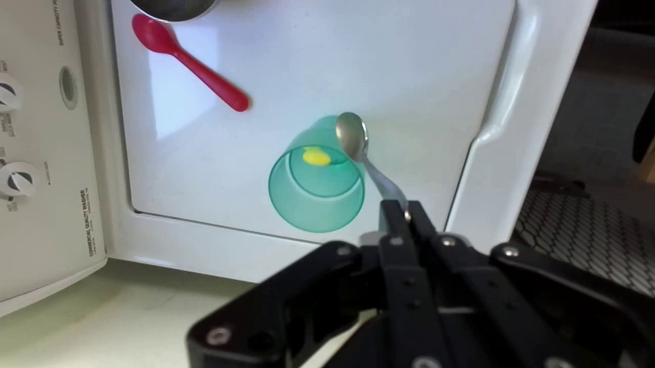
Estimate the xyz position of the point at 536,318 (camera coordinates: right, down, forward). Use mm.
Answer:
(46, 30, 85)

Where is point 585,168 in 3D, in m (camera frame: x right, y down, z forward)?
(0.904, -0.060, 1.336)

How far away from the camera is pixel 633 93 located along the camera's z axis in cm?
122.6

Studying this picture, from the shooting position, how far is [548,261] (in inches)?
4.53

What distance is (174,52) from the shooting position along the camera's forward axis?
42.9cm

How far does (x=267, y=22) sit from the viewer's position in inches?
16.31

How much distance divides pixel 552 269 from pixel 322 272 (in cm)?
6.8

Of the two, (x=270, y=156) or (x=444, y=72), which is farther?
(x=270, y=156)

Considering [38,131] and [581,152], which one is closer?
[38,131]

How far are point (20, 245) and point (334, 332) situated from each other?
474 millimetres

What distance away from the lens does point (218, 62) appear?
0.43m

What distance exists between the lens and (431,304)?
0.09 meters

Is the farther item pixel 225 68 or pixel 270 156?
pixel 270 156

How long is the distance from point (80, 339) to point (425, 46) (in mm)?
571

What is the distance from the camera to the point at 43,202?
439mm

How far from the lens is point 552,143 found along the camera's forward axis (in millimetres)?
1321

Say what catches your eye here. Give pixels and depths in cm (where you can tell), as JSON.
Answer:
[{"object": "lid", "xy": [409, 67], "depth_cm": 41.7}, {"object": "red spoon", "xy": [199, 69], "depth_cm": 43.3}, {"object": "yellow utensil", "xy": [317, 157]}, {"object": "green cup", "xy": [320, 214]}]

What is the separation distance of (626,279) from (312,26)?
74.4 cm
